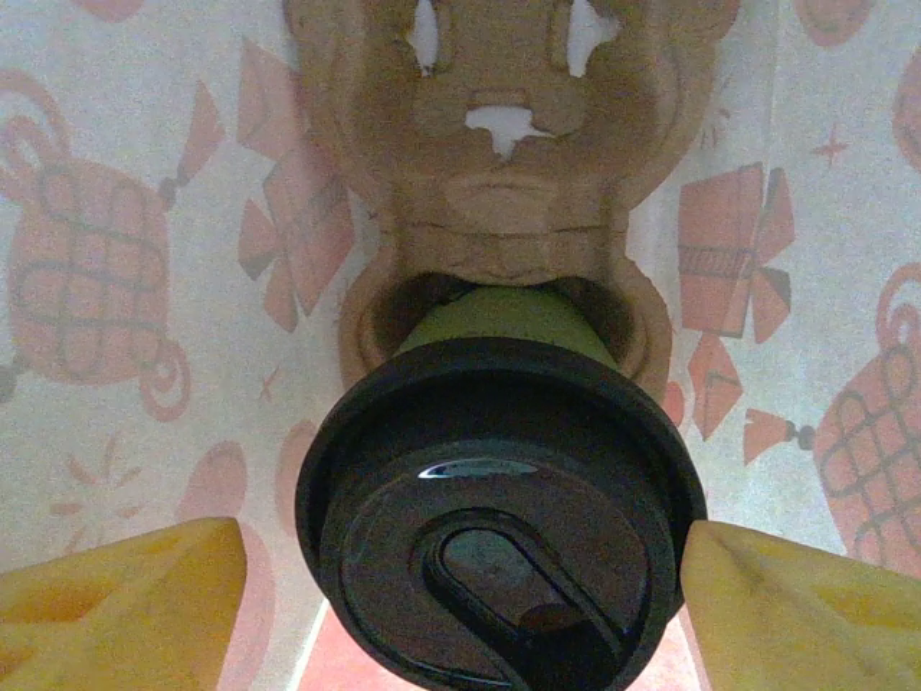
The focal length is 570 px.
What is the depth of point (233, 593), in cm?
9.1
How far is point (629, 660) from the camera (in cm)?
9.9
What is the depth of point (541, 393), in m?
0.090
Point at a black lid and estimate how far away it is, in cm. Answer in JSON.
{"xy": [500, 497], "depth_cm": 8.7}
